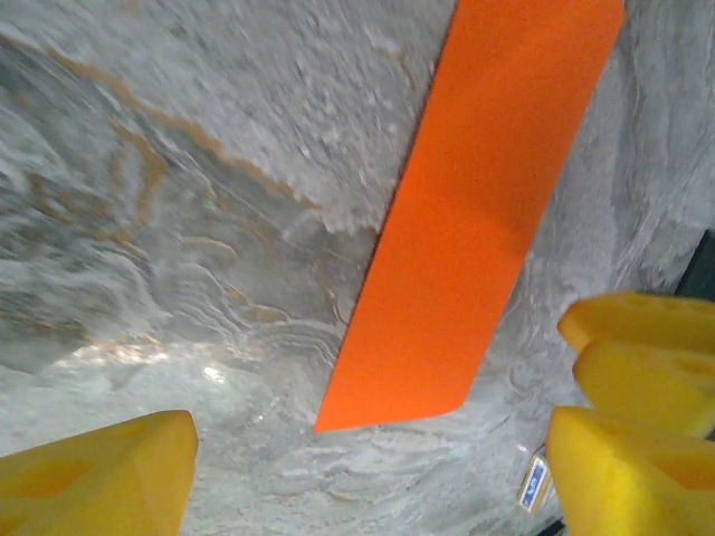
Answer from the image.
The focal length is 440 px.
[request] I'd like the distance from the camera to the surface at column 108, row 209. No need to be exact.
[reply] about 9 cm
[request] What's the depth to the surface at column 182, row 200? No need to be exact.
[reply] about 10 cm
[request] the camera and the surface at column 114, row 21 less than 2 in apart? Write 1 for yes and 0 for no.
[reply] 0
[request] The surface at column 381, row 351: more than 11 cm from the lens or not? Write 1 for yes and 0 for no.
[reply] 1
